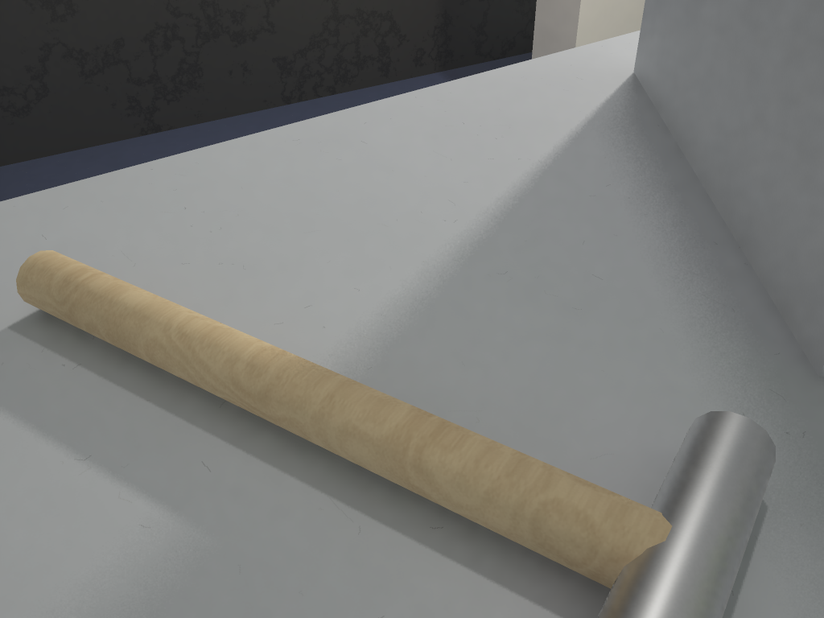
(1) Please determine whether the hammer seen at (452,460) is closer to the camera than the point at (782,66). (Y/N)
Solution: Y
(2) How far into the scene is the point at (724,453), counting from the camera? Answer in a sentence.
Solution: The depth at the point at (724,453) is 8.8 inches.
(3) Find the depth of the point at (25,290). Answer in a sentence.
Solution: The depth at the point at (25,290) is 12.4 inches.
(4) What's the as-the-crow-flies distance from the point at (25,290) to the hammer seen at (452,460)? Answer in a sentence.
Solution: The distance of the point at (25,290) from the hammer seen at (452,460) is about 7.9 inches.
